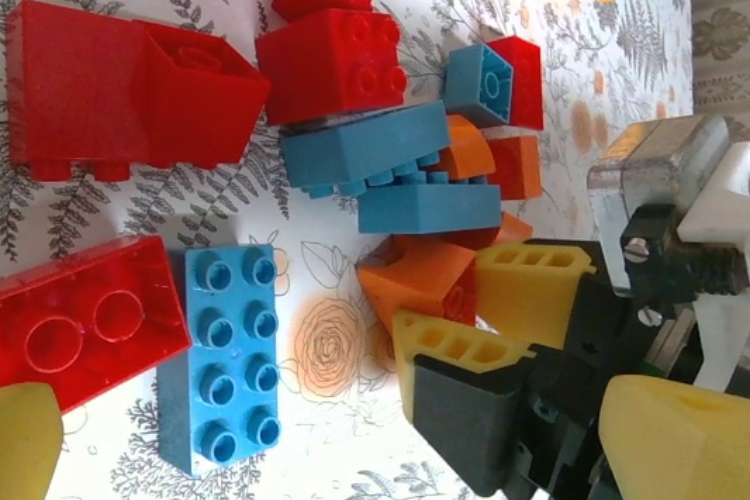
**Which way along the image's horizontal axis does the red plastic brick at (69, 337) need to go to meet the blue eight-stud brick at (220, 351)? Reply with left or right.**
right

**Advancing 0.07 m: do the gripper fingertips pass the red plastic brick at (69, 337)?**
yes

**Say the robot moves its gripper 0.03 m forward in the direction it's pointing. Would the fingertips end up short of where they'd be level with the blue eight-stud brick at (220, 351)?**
yes

